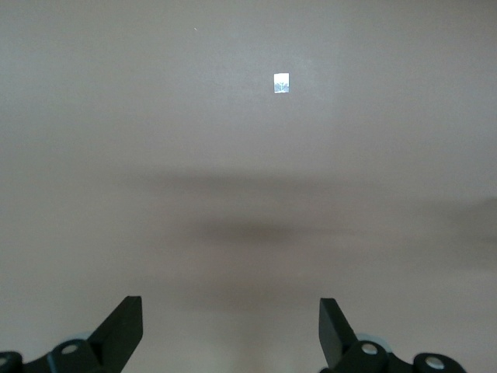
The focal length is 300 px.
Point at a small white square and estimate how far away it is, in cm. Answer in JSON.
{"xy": [282, 78], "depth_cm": 49.7}
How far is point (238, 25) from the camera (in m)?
0.480
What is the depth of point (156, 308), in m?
0.604
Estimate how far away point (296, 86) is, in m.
0.500
